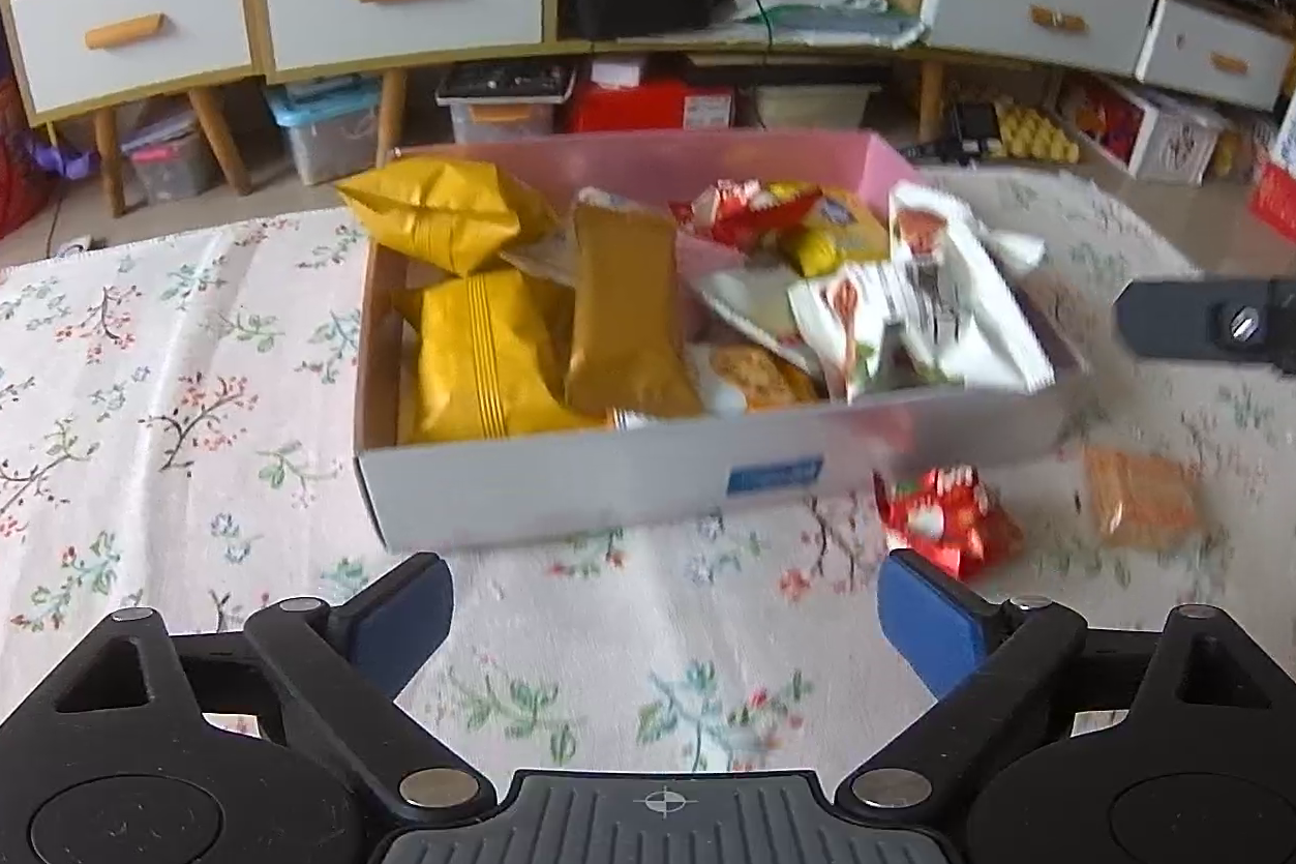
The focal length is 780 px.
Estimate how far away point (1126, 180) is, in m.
1.304
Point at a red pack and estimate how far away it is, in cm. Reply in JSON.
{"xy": [946, 516], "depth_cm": 21.6}
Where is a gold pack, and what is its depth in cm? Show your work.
Location: (626, 325)
Edges: (574, 309), (684, 309)
Apparent size = 684 - 574 = 110 px
Physical size ≈ 3.7 cm
Depth = focal length · physical size / apparent size = 780 · 3.7 / 110 = 26.2 cm
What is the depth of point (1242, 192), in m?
1.357
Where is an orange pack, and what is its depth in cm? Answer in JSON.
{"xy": [1138, 496], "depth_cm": 24.6}
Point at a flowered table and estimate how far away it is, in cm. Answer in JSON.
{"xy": [98, 408], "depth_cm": 27.0}
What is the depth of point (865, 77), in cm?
113.1
